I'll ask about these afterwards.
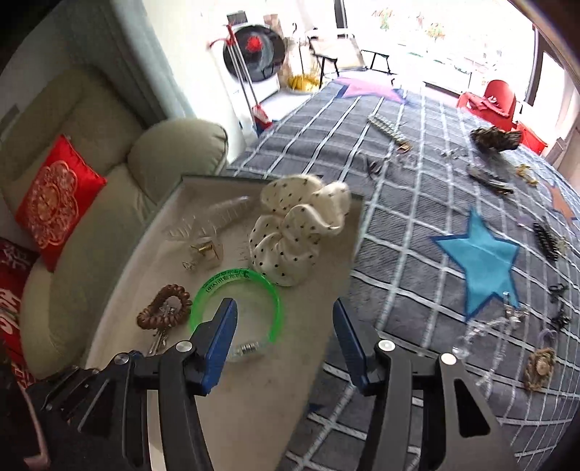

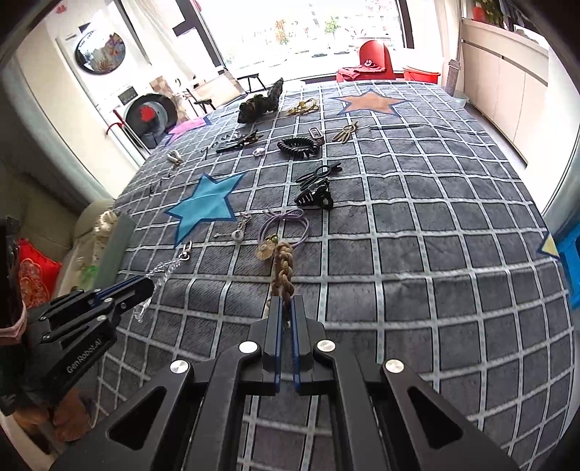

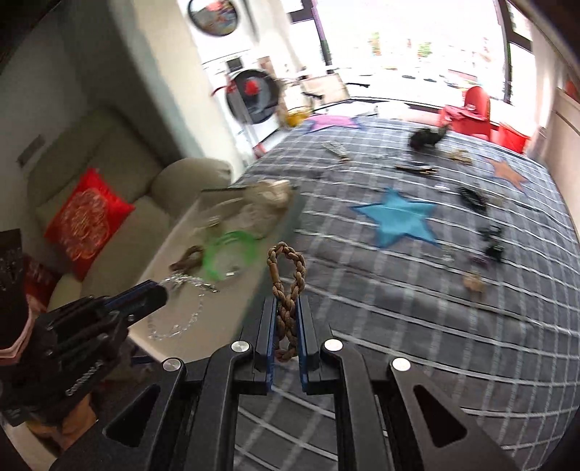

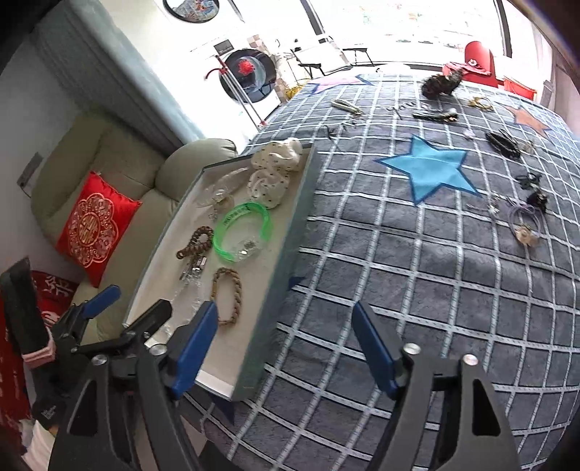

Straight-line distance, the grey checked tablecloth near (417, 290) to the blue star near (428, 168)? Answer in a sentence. A straight line from the grey checked tablecloth near (417, 290) to the blue star near (428, 168) would be 152 mm long.
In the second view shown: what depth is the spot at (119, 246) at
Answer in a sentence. The spot at (119, 246) has a depth from the camera of 271 mm.
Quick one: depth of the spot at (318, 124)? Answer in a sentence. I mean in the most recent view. From the lens, the spot at (318, 124) is about 343 mm away.
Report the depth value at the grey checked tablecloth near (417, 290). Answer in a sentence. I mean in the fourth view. The z-distance from the camera to the grey checked tablecloth near (417, 290) is 159 mm.
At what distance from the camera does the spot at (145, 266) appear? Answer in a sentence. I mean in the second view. The photo places the spot at (145, 266) at a depth of 246 mm.
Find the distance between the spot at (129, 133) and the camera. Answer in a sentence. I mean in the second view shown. From where the picture was taken, the spot at (129, 133) is about 940 mm away.
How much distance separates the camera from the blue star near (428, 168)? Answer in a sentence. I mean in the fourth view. The blue star near (428, 168) appears at a camera distance of 212 mm.
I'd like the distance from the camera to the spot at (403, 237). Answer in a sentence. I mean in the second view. Judging by eye, the spot at (403, 237) is 171 mm from the camera.
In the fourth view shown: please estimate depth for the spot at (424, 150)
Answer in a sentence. Looking through the camera, the spot at (424, 150) is about 227 mm away.
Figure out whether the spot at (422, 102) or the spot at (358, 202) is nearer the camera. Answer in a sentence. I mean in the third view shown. Of the spot at (358, 202) and the spot at (422, 102), the one in front from the camera's view is the spot at (358, 202).
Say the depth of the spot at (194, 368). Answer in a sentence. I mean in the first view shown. Measured from the camera, the spot at (194, 368) is 70 mm away.
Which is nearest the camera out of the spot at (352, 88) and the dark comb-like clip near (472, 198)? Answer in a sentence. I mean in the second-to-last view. Measured from the camera, the closer of the spot at (352, 88) and the dark comb-like clip near (472, 198) is the dark comb-like clip near (472, 198).
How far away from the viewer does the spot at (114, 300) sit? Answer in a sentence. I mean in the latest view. Looking through the camera, the spot at (114, 300) is about 200 mm away.
